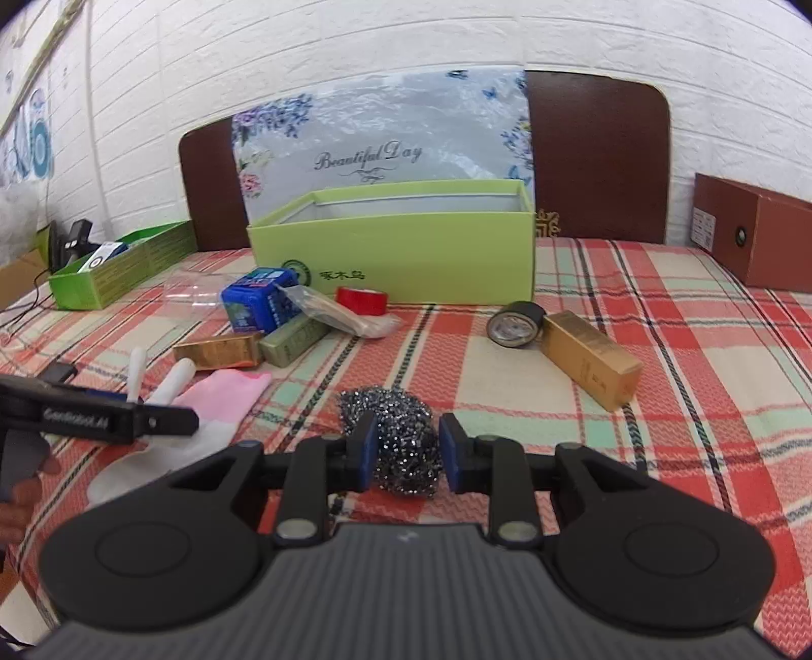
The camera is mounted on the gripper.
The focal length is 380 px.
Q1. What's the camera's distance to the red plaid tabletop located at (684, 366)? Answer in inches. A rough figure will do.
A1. 9 in.

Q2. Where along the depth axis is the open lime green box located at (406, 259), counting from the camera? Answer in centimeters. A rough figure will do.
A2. 33 cm.

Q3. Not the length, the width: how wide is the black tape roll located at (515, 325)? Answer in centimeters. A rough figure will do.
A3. 4 cm.

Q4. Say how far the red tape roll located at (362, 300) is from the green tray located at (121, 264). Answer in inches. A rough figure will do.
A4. 19 in.

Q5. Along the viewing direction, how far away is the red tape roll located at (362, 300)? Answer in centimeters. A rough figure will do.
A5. 32 cm.

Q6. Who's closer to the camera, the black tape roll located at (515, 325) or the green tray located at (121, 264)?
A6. The black tape roll.

